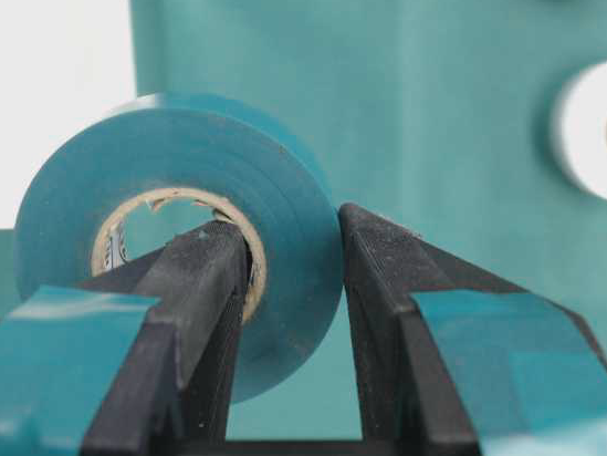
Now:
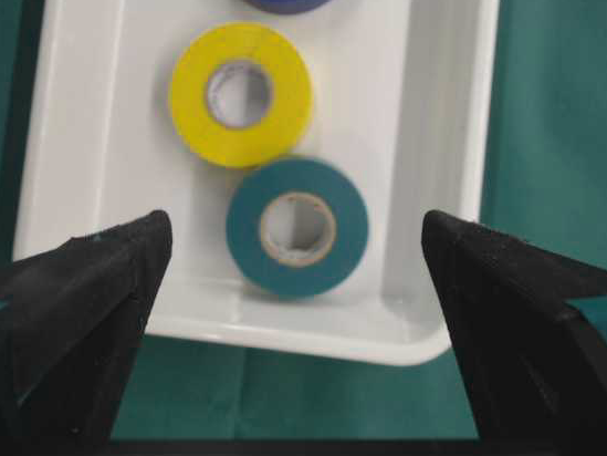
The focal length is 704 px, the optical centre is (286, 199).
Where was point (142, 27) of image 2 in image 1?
out of view
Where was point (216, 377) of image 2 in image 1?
out of view
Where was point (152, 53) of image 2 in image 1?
out of view
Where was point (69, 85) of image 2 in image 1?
out of view
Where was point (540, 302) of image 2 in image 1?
on the gripper
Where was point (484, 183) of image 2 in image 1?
[158, 44]
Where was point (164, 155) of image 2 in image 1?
out of view
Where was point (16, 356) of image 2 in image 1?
on the gripper
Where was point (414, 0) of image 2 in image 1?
out of view
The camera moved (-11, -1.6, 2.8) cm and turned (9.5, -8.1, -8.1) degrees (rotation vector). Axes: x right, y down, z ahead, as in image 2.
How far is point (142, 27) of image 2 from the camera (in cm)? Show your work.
In image 1: out of view, so can't triangulate
Depth by eye ≈ 39.5 cm
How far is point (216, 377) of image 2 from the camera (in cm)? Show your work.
In image 1: out of view, so can't triangulate
Depth by eye ≈ 37.8 cm
